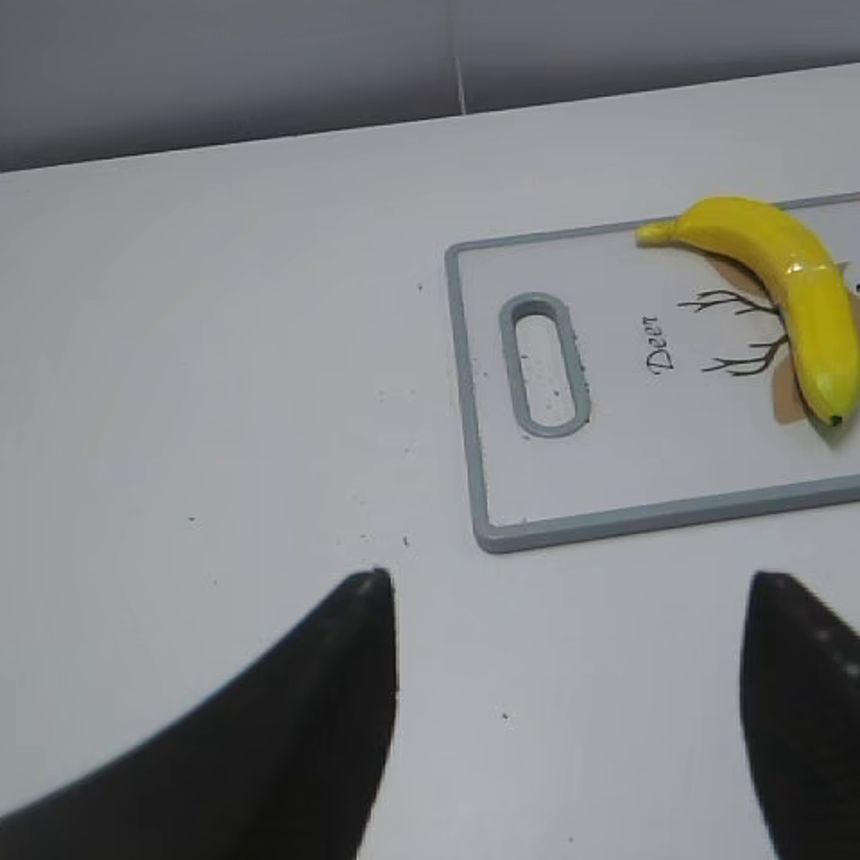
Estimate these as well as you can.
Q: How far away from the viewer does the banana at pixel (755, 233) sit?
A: 50.8 cm
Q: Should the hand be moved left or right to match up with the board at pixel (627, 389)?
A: Right
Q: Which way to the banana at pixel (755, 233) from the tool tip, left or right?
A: Right
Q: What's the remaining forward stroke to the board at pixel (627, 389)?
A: 34.6 cm
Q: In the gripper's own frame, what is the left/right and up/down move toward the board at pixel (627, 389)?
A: 3.6 cm to the right and 8.6 cm down
